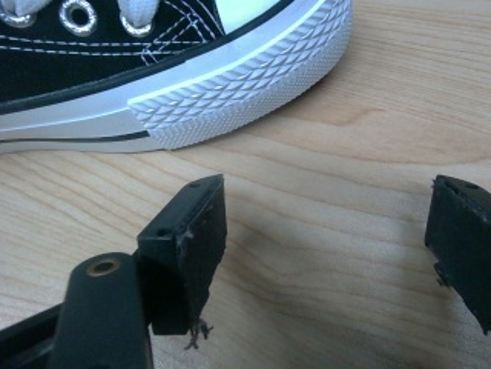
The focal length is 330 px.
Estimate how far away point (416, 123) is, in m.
0.132
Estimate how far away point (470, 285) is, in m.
0.073
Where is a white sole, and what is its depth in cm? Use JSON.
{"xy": [187, 103], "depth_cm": 11.0}
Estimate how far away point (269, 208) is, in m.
0.118
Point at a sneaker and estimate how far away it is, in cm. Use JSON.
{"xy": [126, 76], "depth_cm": 10.5}
